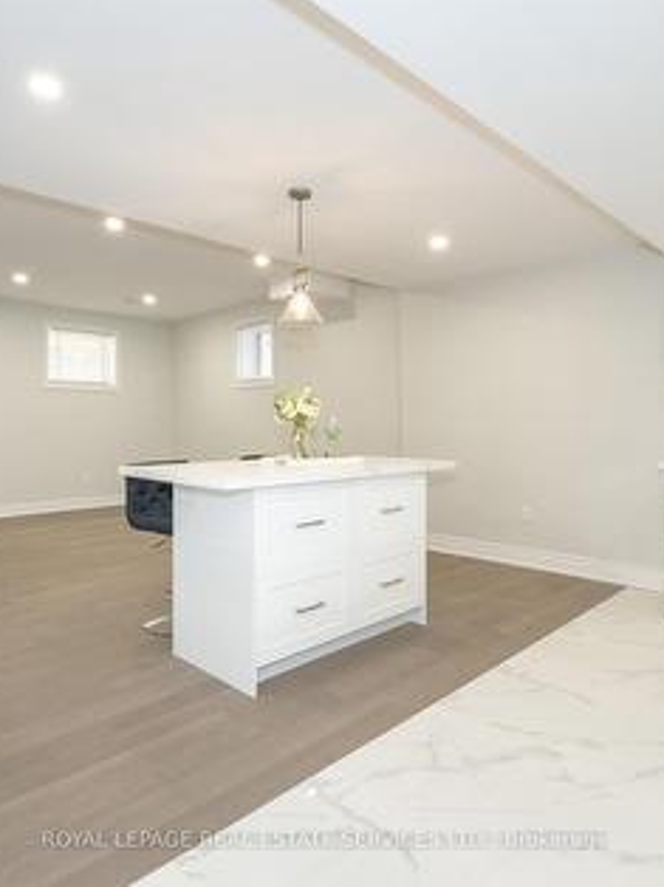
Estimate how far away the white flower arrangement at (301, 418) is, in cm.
332.8
